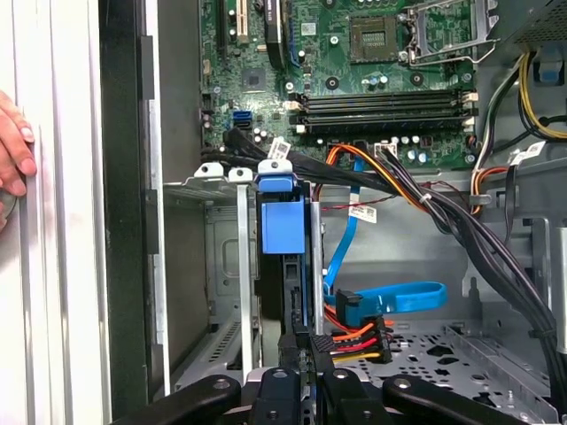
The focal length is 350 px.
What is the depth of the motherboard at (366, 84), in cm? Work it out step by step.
True size ≈ 24.4 cm
Edge pixels: (202, 84), (474, 84)
Apparent size = 474 - 202 = 272 px
Depth = focal length · true size / apparent size = 350 · 24.4 / 272 = 31.4 cm
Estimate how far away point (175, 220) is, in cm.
25.0
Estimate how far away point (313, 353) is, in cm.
14.4
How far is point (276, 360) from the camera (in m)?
0.183
